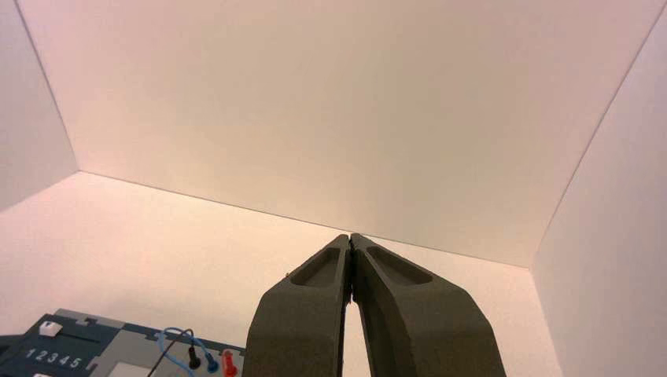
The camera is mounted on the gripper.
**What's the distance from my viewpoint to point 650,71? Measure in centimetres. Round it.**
44 cm

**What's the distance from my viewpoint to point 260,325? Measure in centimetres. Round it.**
7 cm

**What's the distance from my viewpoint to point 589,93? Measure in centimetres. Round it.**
50 cm

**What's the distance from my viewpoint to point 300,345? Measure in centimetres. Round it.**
7 cm

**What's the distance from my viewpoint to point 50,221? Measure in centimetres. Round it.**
72 cm

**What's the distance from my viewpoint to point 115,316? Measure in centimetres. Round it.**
54 cm

